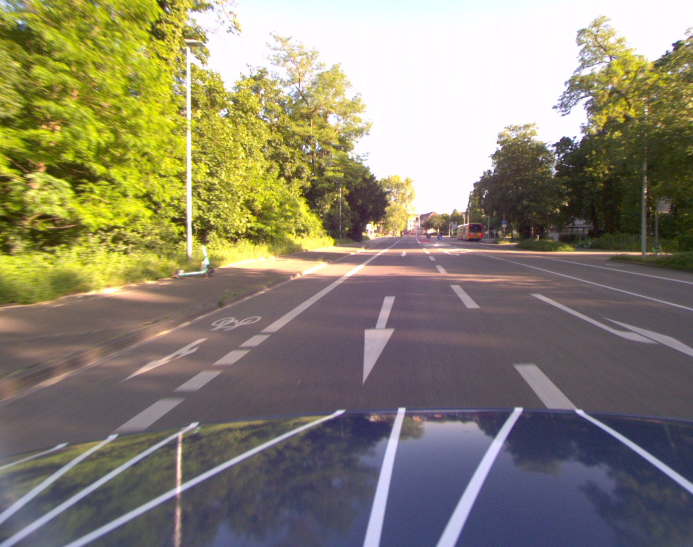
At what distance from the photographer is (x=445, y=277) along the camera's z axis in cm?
1218

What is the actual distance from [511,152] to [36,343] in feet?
118

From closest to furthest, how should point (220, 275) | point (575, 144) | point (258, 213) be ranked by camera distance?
point (220, 275)
point (258, 213)
point (575, 144)

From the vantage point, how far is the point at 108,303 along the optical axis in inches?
354

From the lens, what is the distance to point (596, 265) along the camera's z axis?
15877 mm

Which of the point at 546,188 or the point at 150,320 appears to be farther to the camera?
the point at 546,188

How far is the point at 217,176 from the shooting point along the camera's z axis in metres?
17.6

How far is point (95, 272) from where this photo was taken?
417 inches

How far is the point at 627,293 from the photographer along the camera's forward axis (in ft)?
27.0

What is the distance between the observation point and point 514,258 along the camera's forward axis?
19.3 meters

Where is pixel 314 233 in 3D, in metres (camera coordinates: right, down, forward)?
(-2.80, -4.07, 34.84)

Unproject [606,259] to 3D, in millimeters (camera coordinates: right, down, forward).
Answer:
(15874, -729, 18728)

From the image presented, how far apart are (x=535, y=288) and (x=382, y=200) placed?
3957cm

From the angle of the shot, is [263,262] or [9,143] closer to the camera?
[9,143]

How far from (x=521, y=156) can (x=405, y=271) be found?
25307 millimetres

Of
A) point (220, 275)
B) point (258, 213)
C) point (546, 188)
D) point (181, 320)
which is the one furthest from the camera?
point (546, 188)

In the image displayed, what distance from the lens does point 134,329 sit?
22.6 feet

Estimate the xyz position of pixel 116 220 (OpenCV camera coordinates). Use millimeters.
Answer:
(-6228, -1540, 10703)

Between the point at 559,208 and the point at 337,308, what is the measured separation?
105 feet

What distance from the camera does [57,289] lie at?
29.3 feet

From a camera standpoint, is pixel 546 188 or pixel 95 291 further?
pixel 546 188

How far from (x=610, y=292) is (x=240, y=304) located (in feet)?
31.6

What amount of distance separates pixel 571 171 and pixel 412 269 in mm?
30285
